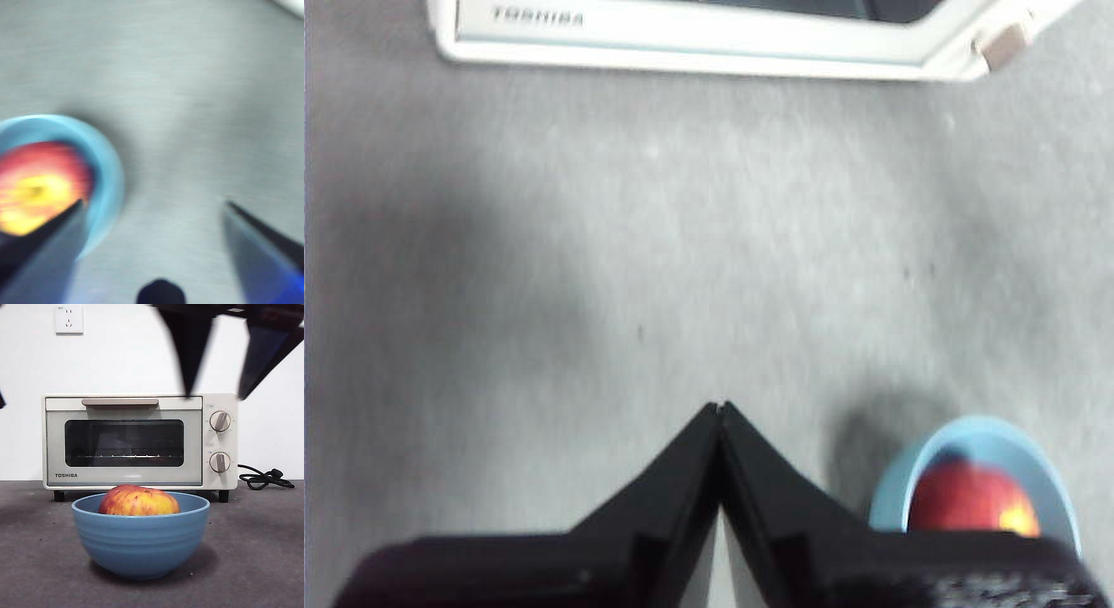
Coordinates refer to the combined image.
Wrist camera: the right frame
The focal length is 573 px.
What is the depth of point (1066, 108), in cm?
52.2
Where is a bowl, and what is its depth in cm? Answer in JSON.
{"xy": [891, 486], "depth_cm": 28.7}
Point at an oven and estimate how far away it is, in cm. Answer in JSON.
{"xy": [684, 32], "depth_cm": 29.6}
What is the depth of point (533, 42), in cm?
27.6
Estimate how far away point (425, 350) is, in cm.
25.3
